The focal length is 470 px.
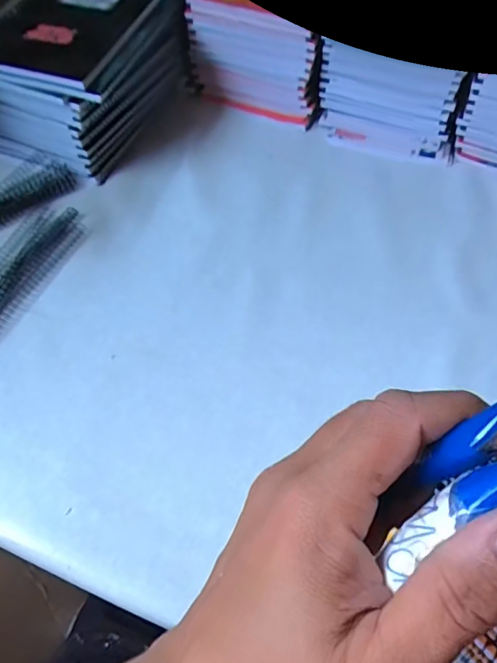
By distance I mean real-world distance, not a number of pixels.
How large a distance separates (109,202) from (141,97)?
139 mm

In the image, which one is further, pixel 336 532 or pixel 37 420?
pixel 37 420

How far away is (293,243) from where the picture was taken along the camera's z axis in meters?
0.496

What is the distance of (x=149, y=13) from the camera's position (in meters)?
0.537

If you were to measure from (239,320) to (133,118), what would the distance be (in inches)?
11.68

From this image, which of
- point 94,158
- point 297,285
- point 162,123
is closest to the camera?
point 297,285

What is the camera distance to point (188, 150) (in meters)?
0.600

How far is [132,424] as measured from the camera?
0.380m

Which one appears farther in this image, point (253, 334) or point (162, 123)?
point (162, 123)

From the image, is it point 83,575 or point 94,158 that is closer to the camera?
point 83,575

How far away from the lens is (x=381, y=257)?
480 mm

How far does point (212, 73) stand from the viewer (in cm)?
61.0

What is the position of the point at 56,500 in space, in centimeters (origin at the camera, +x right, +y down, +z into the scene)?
(-14.2, 12.5, 34.4)

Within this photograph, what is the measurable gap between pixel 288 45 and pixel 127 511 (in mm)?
516

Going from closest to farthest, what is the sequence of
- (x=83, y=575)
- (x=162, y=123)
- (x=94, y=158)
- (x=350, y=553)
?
1. (x=350, y=553)
2. (x=83, y=575)
3. (x=94, y=158)
4. (x=162, y=123)

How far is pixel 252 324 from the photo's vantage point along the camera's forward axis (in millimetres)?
440

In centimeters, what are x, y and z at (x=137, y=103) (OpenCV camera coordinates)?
(-13.1, -26.8, 55.5)

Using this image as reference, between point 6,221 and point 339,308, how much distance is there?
36.3 cm

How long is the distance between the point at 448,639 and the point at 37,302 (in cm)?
43.3

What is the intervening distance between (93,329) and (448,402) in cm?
35.2

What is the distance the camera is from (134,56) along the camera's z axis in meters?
0.520

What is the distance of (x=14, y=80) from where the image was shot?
1.544ft

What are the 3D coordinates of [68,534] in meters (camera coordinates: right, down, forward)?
(-0.130, 0.146, 0.335)
